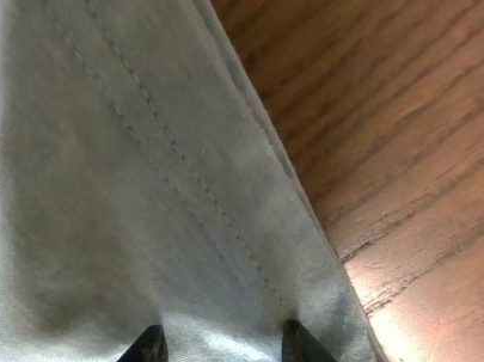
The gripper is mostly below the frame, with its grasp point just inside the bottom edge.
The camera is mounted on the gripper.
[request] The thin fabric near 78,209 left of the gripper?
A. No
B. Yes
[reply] B
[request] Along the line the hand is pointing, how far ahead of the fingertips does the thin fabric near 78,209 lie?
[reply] 10 millimetres
